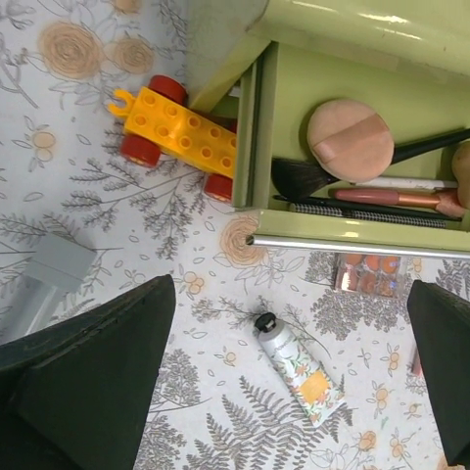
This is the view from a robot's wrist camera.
### Poking the round peach puff so it moves toward the image's vertical centre line: left or right side?
right

### Measuring each object's horizontal distance from the right edge of the image, which is farther, the orange toy car or the round peach puff?
the orange toy car

